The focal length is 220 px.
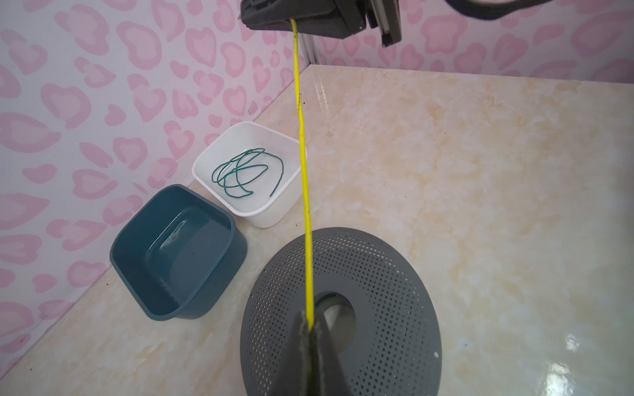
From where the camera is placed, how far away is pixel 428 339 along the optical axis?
0.633ft

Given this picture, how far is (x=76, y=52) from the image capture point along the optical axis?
14.46 inches

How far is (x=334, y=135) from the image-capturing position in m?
0.480

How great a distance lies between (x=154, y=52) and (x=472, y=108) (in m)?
0.618

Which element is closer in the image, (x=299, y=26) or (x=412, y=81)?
(x=299, y=26)

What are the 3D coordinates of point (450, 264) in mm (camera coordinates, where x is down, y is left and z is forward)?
(78, -178, 279)

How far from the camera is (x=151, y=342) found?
34.5 cm

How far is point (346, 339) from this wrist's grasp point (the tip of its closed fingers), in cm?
21.0

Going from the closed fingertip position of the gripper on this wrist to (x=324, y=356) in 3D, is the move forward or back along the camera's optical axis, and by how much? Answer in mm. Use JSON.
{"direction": "back", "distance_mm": 26}

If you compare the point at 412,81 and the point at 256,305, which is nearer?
the point at 256,305

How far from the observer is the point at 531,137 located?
339 millimetres

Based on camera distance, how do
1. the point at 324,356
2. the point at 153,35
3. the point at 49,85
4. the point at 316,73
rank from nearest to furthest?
the point at 324,356 < the point at 49,85 < the point at 153,35 < the point at 316,73

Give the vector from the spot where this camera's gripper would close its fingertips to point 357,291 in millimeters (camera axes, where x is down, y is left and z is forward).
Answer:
(40, -52, 138)

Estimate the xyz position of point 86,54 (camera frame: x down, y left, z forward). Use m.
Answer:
(-0.228, 0.376, 0.375)

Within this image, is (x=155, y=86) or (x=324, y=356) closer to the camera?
(x=324, y=356)

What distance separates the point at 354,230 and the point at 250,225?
0.712 ft

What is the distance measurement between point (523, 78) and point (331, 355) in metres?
0.573

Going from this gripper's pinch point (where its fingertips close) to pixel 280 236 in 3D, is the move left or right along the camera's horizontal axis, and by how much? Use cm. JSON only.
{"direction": "left", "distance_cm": 4.8}

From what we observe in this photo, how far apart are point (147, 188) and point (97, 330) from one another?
265 millimetres

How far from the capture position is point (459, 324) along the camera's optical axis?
24.5cm

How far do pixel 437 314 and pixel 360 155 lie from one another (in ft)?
0.885

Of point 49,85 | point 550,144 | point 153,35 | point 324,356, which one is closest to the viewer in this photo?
point 324,356

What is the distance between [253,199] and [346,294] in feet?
0.898

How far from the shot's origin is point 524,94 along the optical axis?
1.271 feet

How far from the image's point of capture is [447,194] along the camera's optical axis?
331mm

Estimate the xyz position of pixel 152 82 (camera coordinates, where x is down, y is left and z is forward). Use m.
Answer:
(-0.220, 0.318, 0.453)

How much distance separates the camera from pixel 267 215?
358 mm
